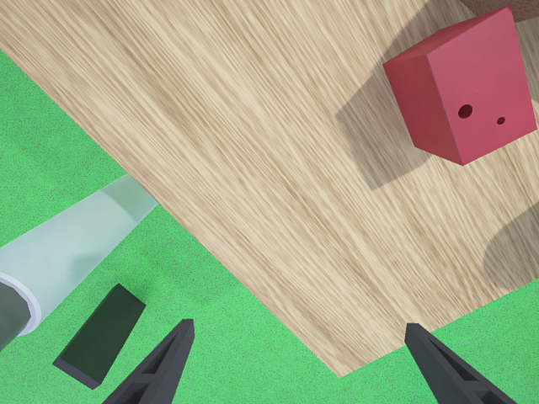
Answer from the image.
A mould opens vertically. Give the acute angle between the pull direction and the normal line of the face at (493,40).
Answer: 0 degrees
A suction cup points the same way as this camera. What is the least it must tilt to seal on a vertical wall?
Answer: 68 degrees
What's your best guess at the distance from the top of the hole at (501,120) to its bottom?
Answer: 4mm
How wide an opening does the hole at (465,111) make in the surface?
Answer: 8mm
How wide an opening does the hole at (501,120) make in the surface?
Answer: 5mm
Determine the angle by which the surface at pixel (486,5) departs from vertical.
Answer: 0 degrees
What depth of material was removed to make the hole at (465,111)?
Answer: 10mm
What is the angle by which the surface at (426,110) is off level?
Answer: 90 degrees
